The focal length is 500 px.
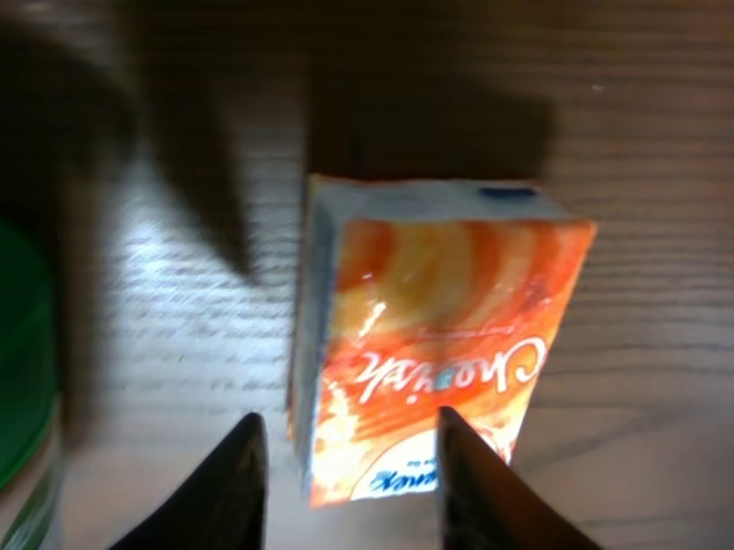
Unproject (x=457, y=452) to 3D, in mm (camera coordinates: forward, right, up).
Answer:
(83, 15, -30)

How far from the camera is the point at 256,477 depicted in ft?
0.303

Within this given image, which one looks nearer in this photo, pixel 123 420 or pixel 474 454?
pixel 474 454

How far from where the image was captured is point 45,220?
0.312 ft

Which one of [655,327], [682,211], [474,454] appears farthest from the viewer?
[655,327]

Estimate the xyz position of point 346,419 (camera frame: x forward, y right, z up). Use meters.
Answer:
(0.101, -0.004, -0.029)

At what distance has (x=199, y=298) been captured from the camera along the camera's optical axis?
11.2 cm

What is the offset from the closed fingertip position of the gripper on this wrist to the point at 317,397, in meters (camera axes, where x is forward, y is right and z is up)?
(0.003, -0.005, 0.010)

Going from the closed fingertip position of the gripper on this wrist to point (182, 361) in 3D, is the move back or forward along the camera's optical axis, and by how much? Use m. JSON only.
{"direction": "forward", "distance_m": 0.024}

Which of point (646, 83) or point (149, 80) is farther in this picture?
point (646, 83)

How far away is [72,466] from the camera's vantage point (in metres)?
0.128

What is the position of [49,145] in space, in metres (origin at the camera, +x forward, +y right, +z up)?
(0.088, -0.059, 0.024)

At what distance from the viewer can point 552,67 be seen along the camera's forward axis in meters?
0.103

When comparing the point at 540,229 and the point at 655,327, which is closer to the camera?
the point at 540,229

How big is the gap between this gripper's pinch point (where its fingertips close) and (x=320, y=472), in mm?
16

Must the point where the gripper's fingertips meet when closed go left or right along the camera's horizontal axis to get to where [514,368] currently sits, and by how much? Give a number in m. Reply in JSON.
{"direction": "right", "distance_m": 0.036}

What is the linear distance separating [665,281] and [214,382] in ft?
0.412

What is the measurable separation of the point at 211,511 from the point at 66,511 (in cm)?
10.2

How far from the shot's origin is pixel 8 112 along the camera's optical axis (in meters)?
0.084

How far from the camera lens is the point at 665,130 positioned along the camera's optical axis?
11.7 cm

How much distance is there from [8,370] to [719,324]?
0.593 ft

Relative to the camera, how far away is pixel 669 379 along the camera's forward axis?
16.4 centimetres

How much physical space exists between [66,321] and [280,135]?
0.064m

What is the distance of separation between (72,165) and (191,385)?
0.196 feet

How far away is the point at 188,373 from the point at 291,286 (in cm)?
3.5

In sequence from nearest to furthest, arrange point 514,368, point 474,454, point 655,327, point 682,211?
point 474,454 < point 514,368 < point 682,211 < point 655,327

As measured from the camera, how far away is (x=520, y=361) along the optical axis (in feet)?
0.342
